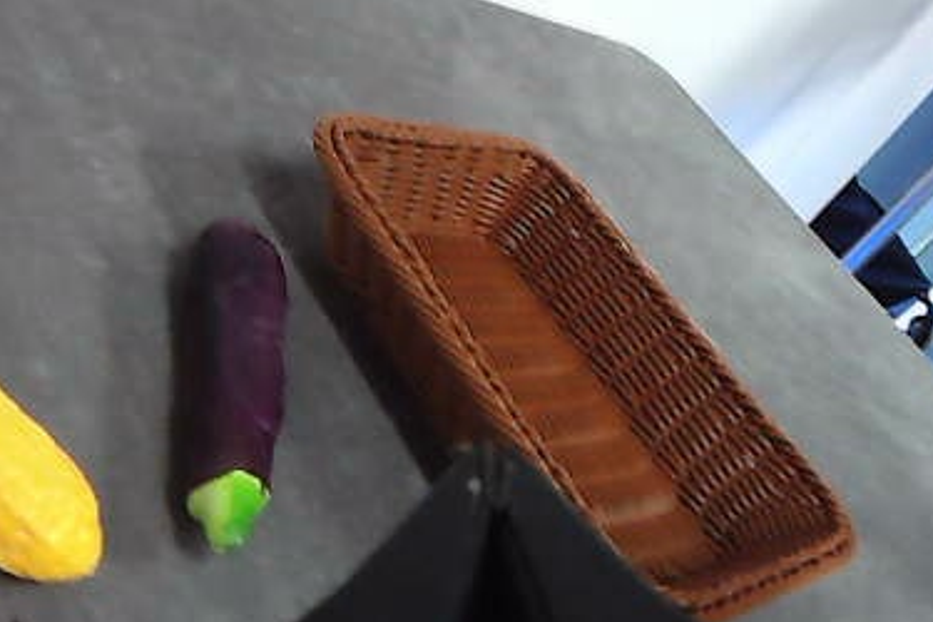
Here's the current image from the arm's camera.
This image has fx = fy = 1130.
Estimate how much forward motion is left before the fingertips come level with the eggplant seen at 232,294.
Roughly 30.4 centimeters ahead of the tips.
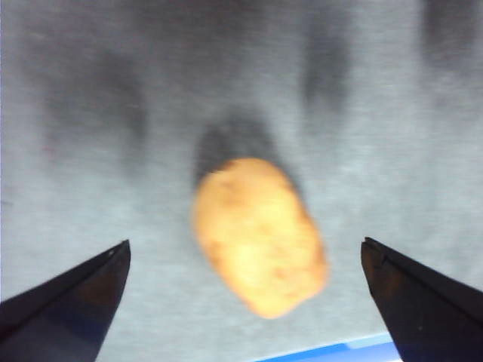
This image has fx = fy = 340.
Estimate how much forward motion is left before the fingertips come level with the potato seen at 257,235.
Roughly 2.8 centimeters ahead of the tips.
